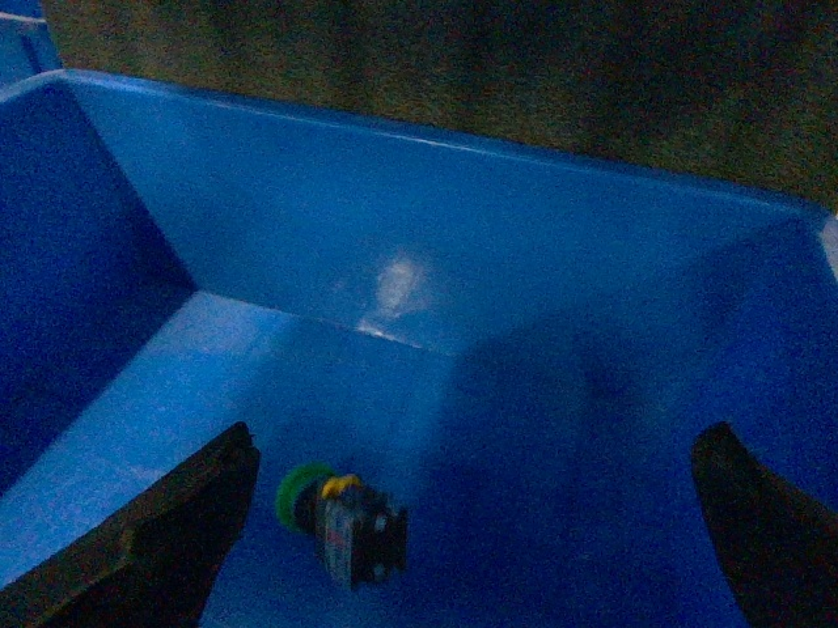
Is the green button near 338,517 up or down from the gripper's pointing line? Down
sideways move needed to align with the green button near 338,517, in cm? Left by 5.0 cm
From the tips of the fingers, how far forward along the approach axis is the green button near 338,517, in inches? 3.3 in
